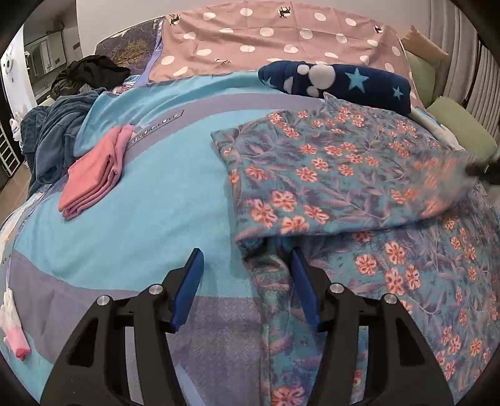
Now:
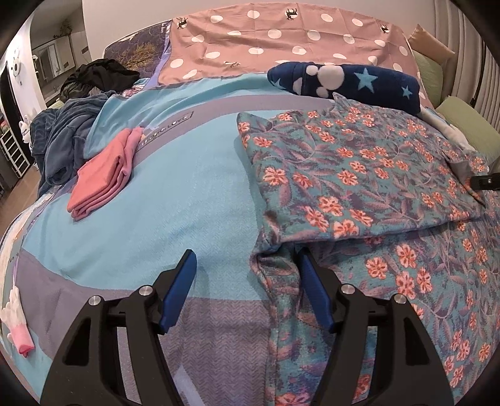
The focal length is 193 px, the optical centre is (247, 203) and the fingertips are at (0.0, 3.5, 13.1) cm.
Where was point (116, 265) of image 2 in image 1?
[109, 265]
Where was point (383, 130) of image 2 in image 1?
[373, 130]
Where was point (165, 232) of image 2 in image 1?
[158, 232]
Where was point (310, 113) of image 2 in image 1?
[300, 113]
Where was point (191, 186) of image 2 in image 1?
[182, 188]
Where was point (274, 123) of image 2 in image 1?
[264, 124]
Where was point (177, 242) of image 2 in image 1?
[170, 241]
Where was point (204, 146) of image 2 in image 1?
[194, 146]
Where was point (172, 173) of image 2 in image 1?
[162, 174]
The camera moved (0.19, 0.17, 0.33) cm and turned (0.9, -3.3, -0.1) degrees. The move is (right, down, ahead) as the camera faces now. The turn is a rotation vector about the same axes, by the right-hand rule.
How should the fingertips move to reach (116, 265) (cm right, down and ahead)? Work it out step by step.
Same point in image 1: (109, 265)
Lens distortion: too large to triangulate
Depth ≈ 15.5 cm
Right of the camera ≈ -13.4 cm
Down from the camera ≈ 6.4 cm
Offset = (right, down, depth) − fingertips = (-13.4, 6.4, 15.5) − (0.0, 3.5, 13.1) = (-13.4, 2.9, 2.4) cm
Between the fingers? no
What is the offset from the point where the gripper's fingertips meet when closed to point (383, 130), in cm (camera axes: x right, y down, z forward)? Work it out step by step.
Same point in image 1: (373, 130)
Lens distortion: too large to triangulate
Depth ≈ 21.4 cm
Right of the camera ≈ 19.8 cm
Down from the camera ≈ -10.7 cm
Offset = (right, down, depth) − fingertips = (19.8, -10.7, 21.4) − (0.0, 3.5, 13.1) = (19.8, -14.2, 8.3) cm
Between the fingers? no
